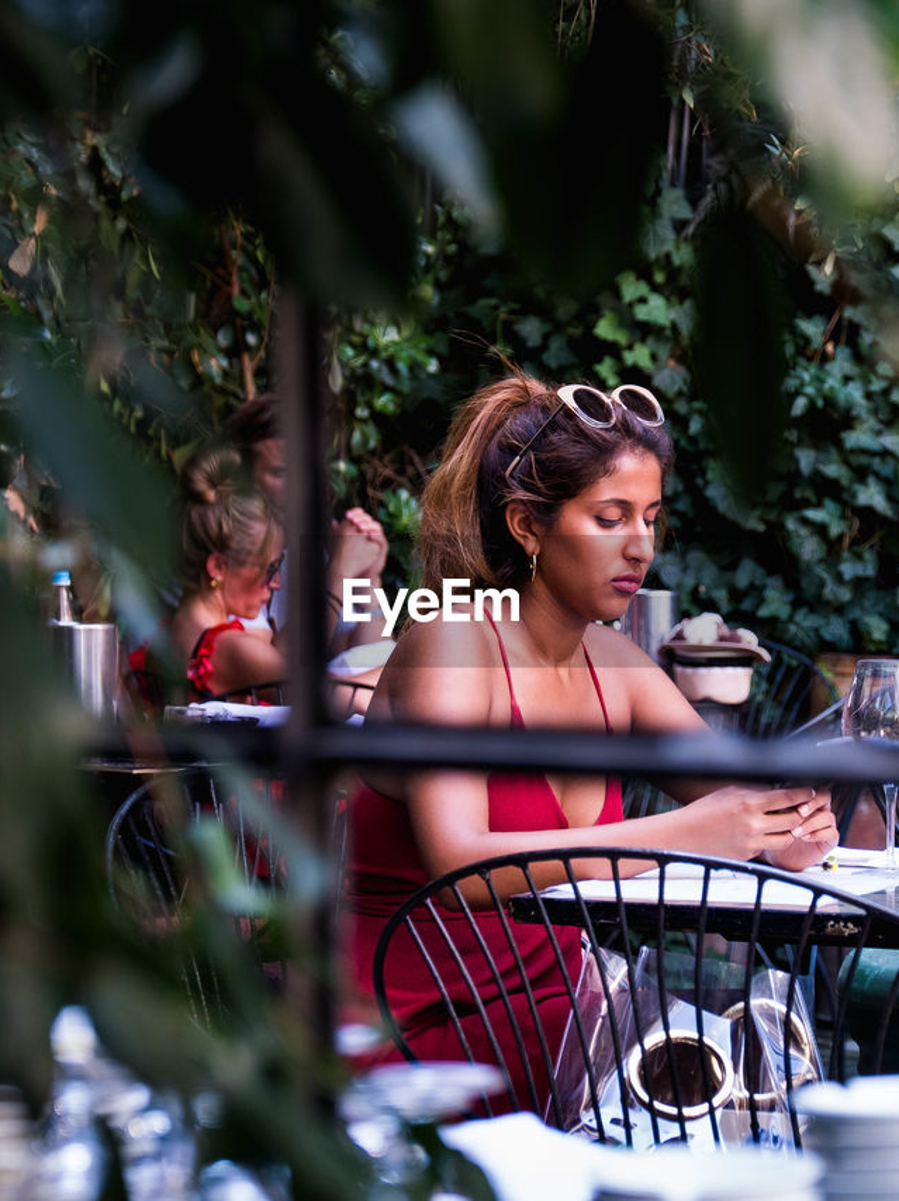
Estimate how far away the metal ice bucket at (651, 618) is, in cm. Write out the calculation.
Opposite edges: (672, 591), (641, 650)
Physical span ≈ 15.2 cm
Apparent span = √((672 - 641)² + (650 - 591)²) = 67 px
Focal length ≈ 3520 px
Distance from the camera = focal length × physical span / apparent span = 3520 × 15.2 / 67 = 798.6 cm
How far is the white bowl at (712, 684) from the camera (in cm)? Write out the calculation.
Opposite edges: (675, 682), (751, 683)
Physical span ≈ 17.1 cm
Apparent span = √((751 - 675)² + (683 - 682)²) = 76 px
Distance from the camera = focal length × physical span / apparent span = 3520 × 17.1 / 76 = 792.0 cm
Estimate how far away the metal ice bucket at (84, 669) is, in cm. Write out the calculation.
Opposite edges: (94, 623), (95, 715)
Physical span ≈ 17.2 cm
Apparent span = √((95 - 94)² + (715 - 623)²) = 92 px
Distance from the camera = focal length × physical span / apparent span = 3520 × 17.2 / 92 = 658.1 cm
